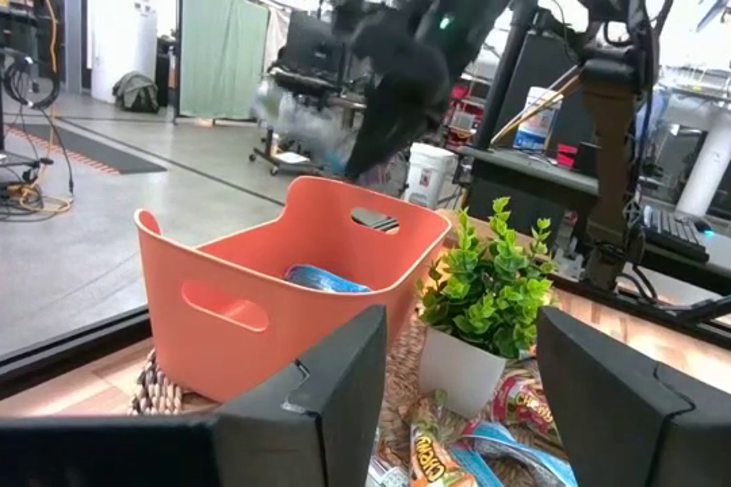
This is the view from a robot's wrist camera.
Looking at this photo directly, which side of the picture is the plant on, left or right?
right
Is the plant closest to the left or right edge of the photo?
right
